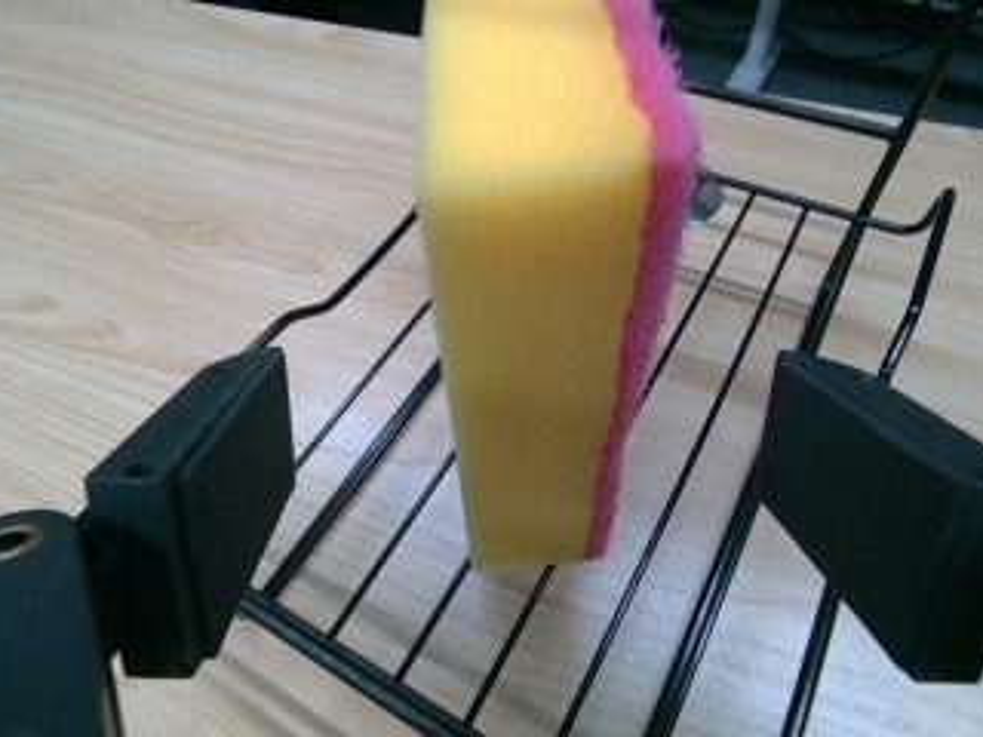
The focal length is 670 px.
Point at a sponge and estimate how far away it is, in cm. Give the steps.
Pixel: (557, 121)
Edge pixels: (431, 284), (668, 284)
Apparent size = 668 − 431 = 237 px
True size ≈ 2.8 cm
Distance from the camera = focal length × true size / apparent size = 670 × 2.8 / 237 = 7.9 cm
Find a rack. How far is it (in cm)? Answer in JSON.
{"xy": [560, 652], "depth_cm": 17.4}
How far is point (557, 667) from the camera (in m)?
0.17
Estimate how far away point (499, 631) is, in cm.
17.9
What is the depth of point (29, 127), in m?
0.36
